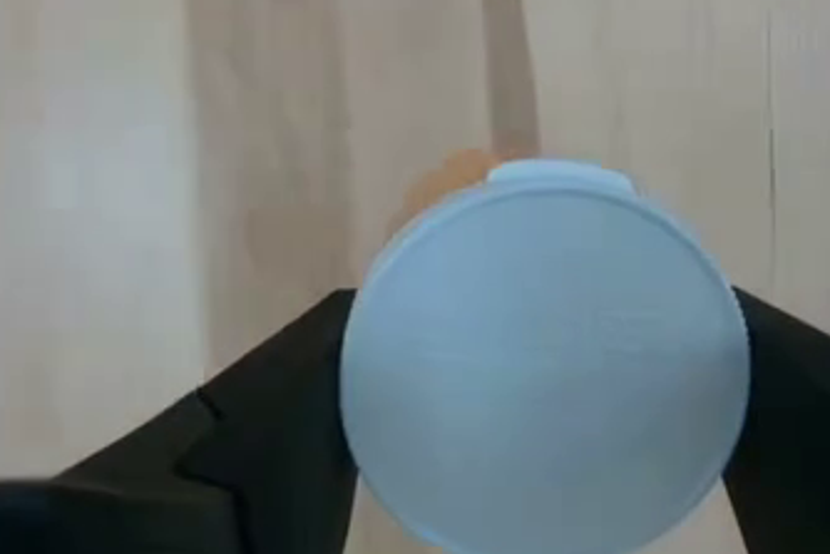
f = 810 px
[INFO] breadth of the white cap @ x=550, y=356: 4.5 centimeters.
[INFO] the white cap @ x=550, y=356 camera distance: 8.7 centimeters.
